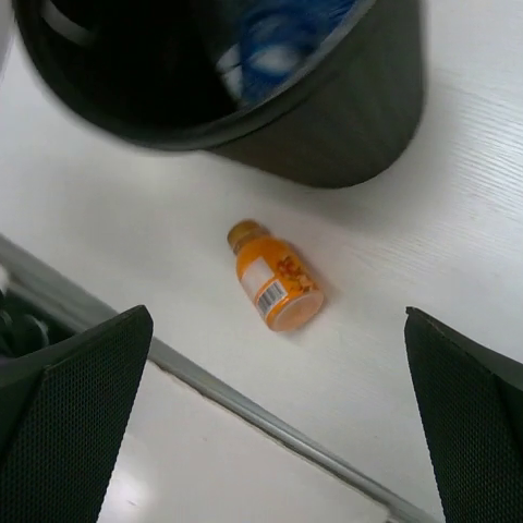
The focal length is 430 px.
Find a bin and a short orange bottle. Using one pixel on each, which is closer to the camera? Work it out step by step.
Bin: at (339, 122), depth ≈ 25.0 cm
Short orange bottle: at (278, 283), depth ≈ 39.6 cm
Compare the depths: 25.0 < 39.6
Answer: bin
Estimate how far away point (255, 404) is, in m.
0.483
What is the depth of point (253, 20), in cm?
32.6
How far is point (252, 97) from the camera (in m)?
0.351
